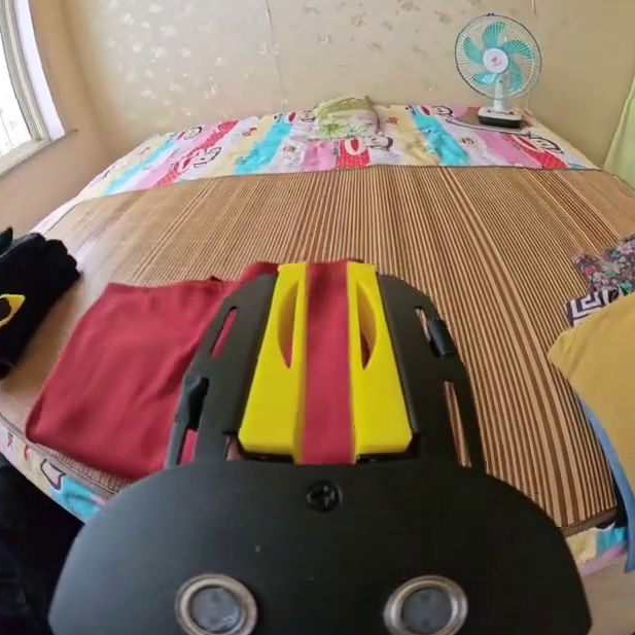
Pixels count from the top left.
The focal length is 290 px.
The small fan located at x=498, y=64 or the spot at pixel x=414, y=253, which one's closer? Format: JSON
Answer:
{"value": "spot at pixel x=414, y=253"}
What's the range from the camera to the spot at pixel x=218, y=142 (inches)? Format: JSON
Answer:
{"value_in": 40.5}
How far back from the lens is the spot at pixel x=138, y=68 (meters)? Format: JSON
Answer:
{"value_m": 1.006}
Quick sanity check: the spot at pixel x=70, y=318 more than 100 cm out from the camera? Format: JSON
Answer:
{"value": false}
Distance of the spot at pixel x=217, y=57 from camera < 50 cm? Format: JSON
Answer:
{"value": false}
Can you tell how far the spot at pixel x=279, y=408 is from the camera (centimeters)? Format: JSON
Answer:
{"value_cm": 7.0}
